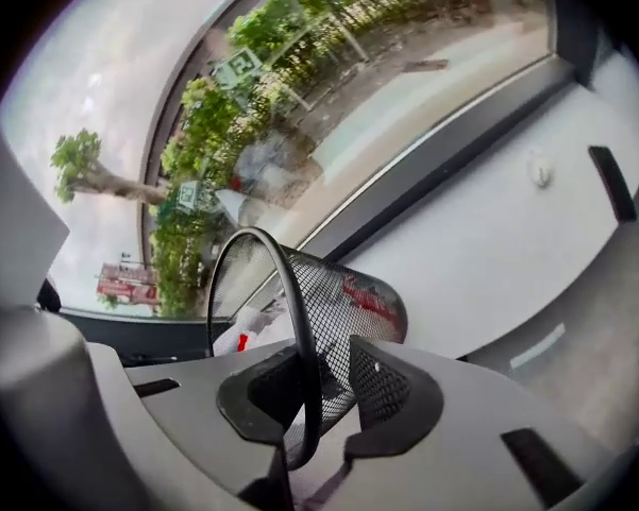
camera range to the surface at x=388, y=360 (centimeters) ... 7
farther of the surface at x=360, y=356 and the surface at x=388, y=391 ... surface at x=360, y=356
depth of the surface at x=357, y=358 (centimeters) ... 9
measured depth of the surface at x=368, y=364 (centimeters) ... 8
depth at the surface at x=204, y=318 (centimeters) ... 57
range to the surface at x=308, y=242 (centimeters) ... 39
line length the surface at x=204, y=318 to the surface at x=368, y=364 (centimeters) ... 73
